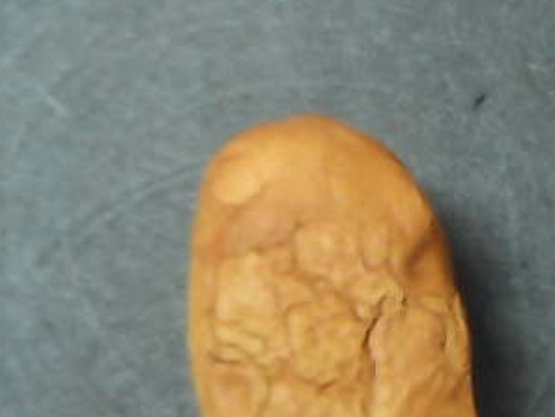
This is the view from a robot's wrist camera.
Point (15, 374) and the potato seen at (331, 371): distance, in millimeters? 84 mm
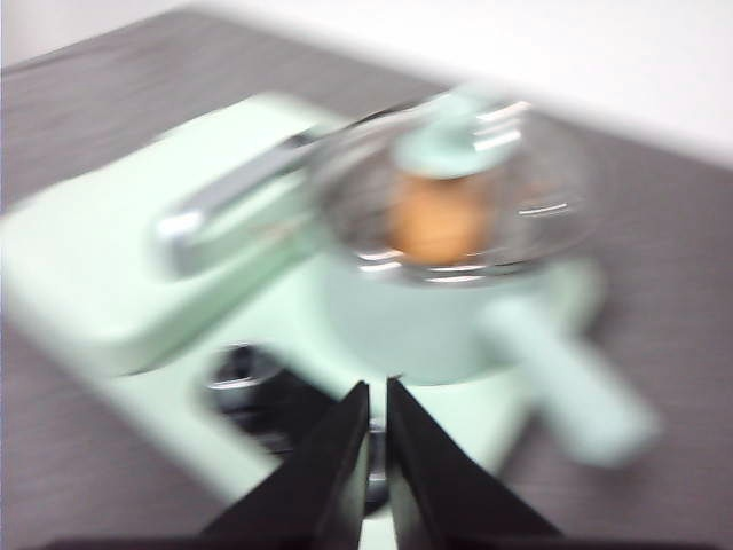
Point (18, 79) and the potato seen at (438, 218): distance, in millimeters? 737 mm
